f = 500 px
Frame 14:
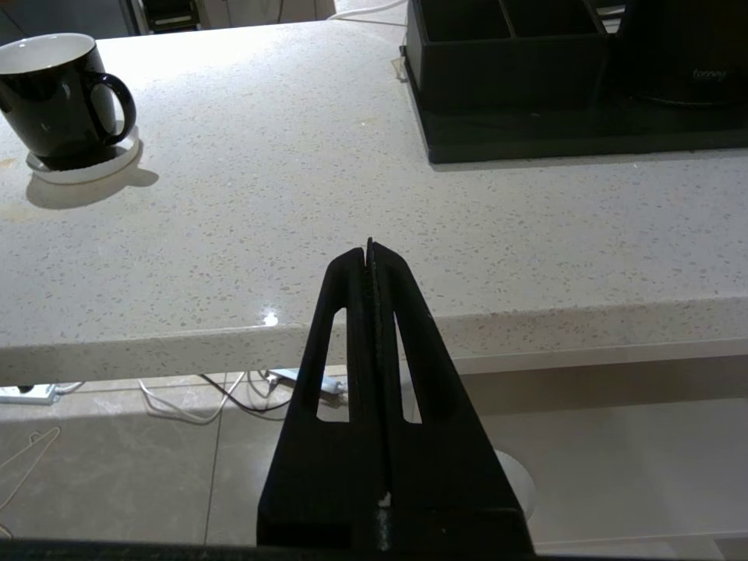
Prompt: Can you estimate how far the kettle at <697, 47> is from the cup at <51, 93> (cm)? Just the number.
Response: 53.6

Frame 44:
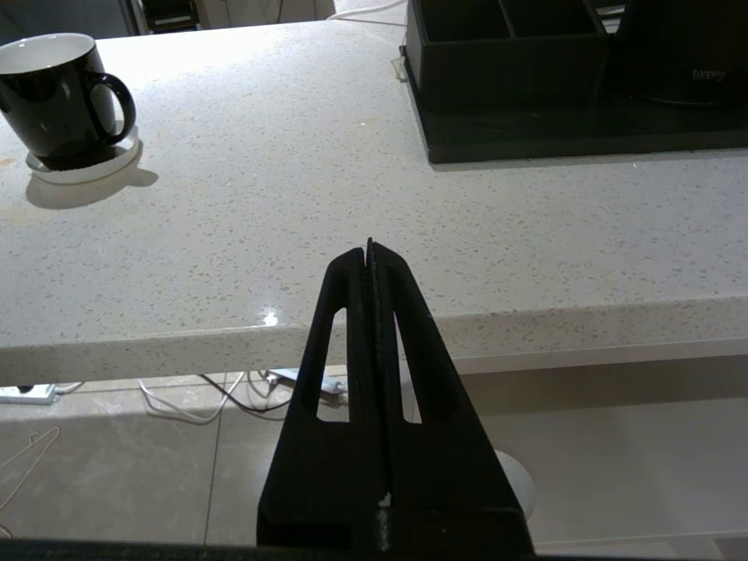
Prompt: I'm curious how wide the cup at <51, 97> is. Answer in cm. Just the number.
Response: 8.6

